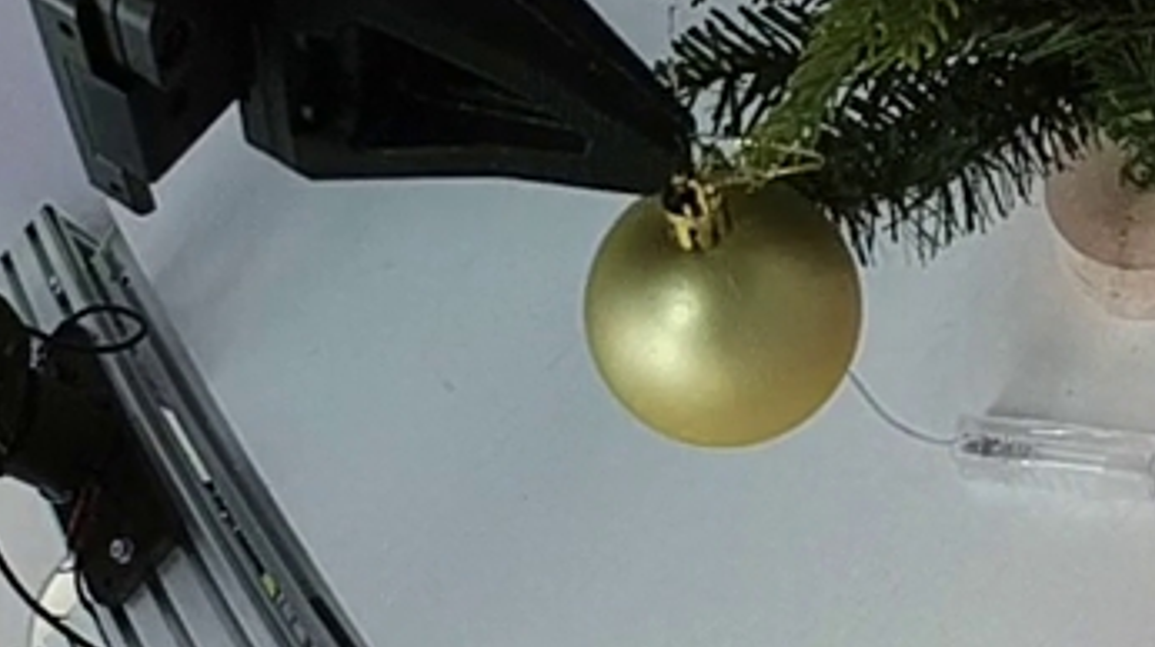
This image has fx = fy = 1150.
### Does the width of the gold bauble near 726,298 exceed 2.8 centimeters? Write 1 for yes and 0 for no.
1

